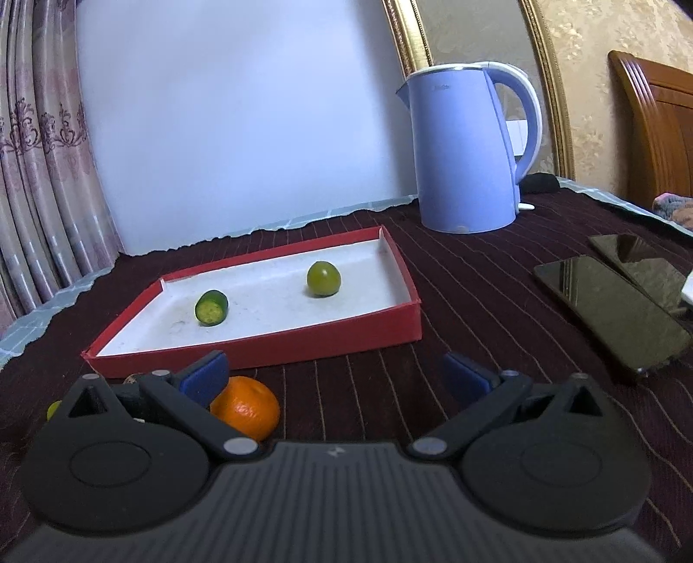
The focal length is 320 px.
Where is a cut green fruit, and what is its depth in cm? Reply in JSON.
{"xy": [212, 308], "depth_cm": 32.0}
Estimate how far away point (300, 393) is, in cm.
21.0
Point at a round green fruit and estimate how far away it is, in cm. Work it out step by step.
Location: (324, 279)
Endpoints: (324, 260), (324, 297)
Size in pixels = 297 - 260 = 37 px
Physical size ~ 3.6 cm
Depth = focal length * physical size / size in pixels = 320 * 3.6 / 37 = 31.1 cm
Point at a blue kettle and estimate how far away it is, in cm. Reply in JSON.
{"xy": [467, 147], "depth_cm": 37.7}
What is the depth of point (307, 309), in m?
0.313
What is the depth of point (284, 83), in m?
0.815
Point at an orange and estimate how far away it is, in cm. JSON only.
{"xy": [246, 412], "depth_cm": 16.3}
